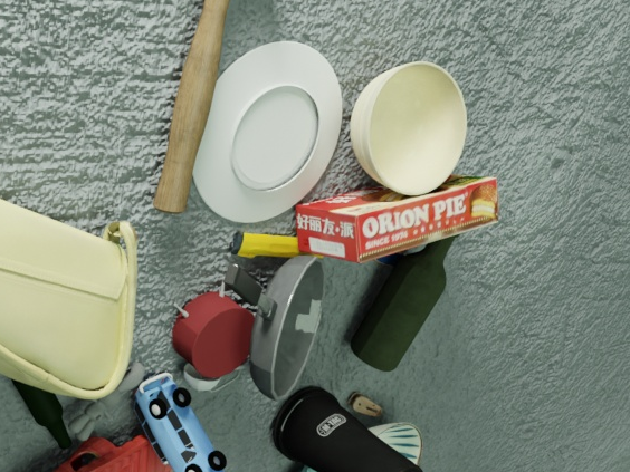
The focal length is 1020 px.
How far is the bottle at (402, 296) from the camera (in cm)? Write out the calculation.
Edge pixels: (453, 237), (373, 368)
True size: about 20.2 cm
Size in pixels = sqrt((453 - 373)^2 + (368 - 237)^2) = 153 px
Depth = focal length * true size / size in pixels = 1020 * 20.2 / 153 = 134.7 cm
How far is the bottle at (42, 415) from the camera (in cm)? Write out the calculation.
Edge pixels: (19, 382), (64, 450)
True size: about 8.7 cm
Size in pixels = sqrt((64 - 19)^2 + (450 - 382)^2) = 82 px
Depth = focal length * true size / size in pixels = 1020 * 8.7 / 82 = 108.2 cm
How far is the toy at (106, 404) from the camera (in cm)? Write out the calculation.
Edge pixels: (70, 435), (145, 368)
True size: about 11.1 cm
Size in pixels = sqrt((145 - 70)^2 + (435 - 368)^2) = 101 px
Depth = focal length * true size / size in pixels = 1020 * 11.1 / 101 = 112.1 cm
